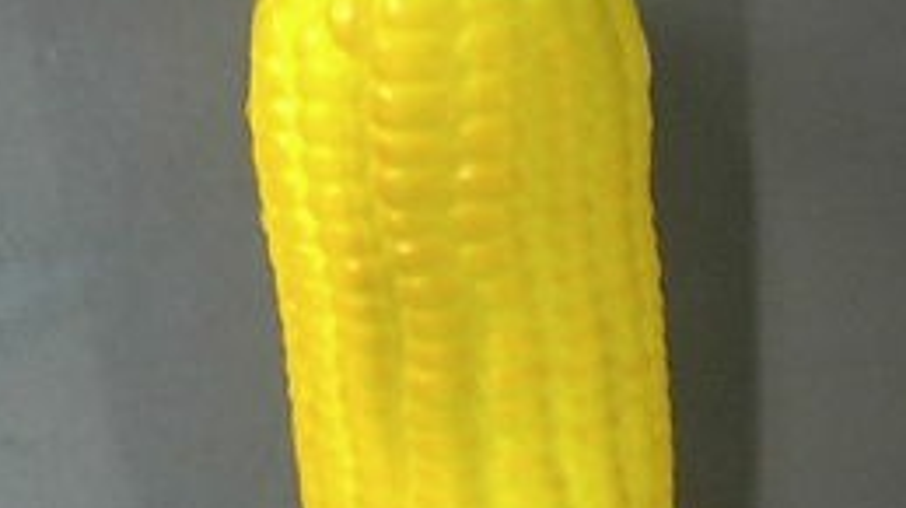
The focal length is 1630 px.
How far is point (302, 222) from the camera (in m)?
0.190
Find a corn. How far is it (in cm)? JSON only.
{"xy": [446, 57], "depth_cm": 17.9}
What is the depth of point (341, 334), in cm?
19.1
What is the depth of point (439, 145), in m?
0.181
